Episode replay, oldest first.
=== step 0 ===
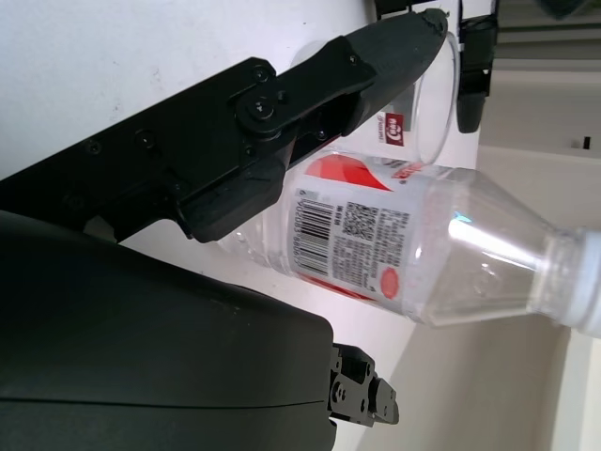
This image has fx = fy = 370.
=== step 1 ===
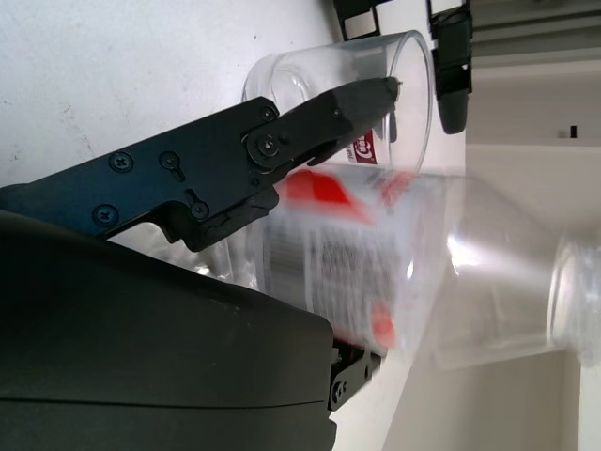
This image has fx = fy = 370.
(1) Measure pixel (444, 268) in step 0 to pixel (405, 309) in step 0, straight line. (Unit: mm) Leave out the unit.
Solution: 21
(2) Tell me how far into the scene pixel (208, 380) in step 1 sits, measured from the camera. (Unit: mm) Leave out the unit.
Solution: 63
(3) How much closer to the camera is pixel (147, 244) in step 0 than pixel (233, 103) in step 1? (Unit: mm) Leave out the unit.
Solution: 31
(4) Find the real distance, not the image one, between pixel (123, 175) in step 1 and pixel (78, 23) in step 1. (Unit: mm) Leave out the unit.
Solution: 89
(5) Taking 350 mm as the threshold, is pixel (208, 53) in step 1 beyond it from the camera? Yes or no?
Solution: No
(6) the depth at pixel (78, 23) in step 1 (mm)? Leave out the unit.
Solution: 120
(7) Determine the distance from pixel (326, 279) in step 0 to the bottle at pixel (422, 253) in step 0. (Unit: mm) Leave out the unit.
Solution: 40
